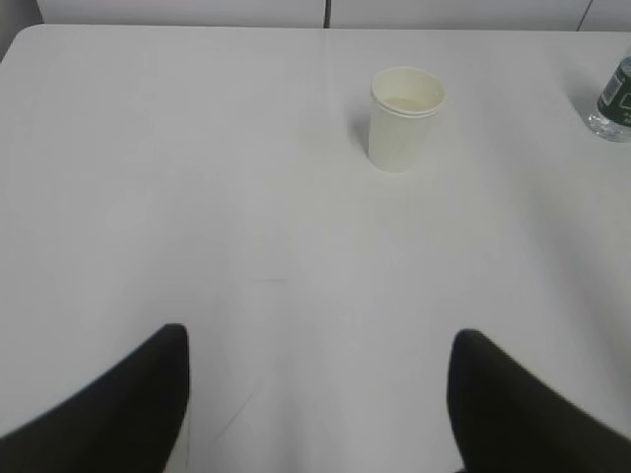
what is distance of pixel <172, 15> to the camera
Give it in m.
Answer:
0.665m.
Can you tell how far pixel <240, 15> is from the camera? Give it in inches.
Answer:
26.4in.
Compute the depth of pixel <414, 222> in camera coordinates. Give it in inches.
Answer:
17.9in.
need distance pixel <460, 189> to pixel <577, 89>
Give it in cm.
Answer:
26.3cm.
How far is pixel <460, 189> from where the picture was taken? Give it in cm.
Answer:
48.6cm.
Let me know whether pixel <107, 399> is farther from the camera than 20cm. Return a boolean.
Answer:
False
